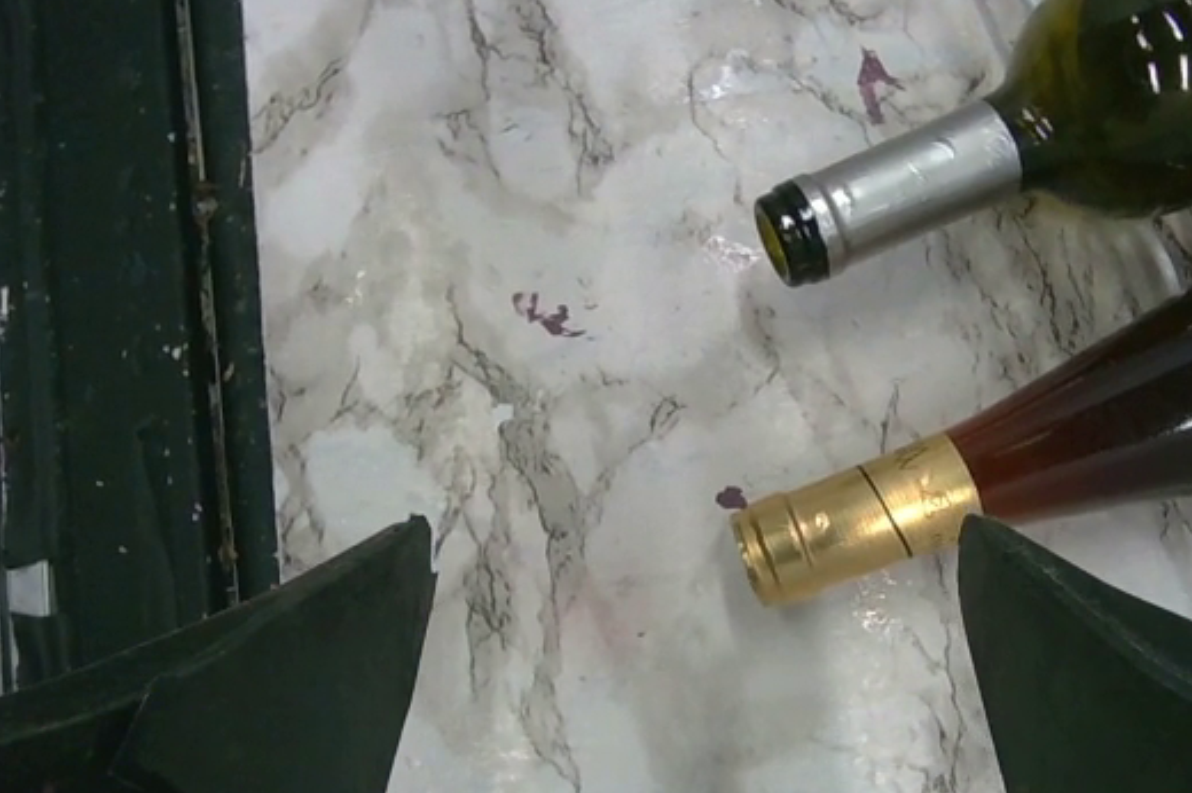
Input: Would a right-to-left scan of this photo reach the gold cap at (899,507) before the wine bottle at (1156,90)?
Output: no
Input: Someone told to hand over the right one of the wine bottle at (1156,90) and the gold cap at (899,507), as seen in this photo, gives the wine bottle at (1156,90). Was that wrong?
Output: no
